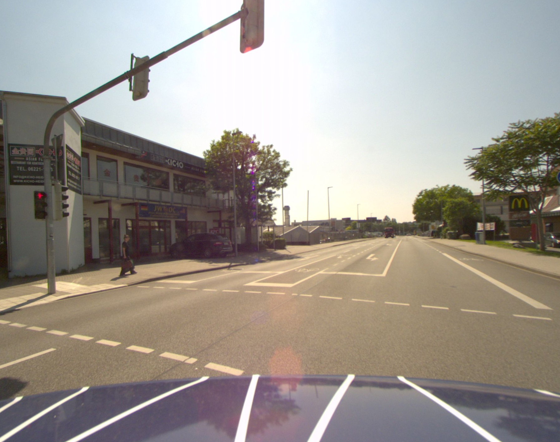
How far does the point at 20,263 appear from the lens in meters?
11.0

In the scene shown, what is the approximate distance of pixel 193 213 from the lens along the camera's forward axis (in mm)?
25205

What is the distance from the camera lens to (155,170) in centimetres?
2168

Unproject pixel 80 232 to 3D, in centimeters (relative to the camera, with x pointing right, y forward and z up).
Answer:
(-1027, 1365, -57)

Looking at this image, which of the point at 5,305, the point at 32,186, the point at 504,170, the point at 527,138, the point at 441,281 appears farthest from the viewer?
the point at 504,170

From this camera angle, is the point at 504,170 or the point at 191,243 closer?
the point at 191,243

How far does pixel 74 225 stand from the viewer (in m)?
12.8

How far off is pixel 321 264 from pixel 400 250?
11752 millimetres

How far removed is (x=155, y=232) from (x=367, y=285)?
17.5m

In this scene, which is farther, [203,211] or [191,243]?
[203,211]

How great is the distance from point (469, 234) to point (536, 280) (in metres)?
39.0

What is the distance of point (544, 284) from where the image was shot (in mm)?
8947

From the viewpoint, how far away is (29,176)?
11.2m

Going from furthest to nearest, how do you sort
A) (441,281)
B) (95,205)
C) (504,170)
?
(504,170) > (95,205) > (441,281)

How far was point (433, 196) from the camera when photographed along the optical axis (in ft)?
214

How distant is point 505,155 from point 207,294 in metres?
20.2

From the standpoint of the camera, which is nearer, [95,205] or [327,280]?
[327,280]

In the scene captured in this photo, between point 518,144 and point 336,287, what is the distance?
16.9m

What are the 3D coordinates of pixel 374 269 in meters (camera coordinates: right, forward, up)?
(3.86, 12.16, -2.04)

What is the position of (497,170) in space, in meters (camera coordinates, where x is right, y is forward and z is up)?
(15.18, 21.62, 3.47)

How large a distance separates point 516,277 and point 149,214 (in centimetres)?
1901

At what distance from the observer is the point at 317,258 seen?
1843cm

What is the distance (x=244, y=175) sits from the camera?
25.7 meters
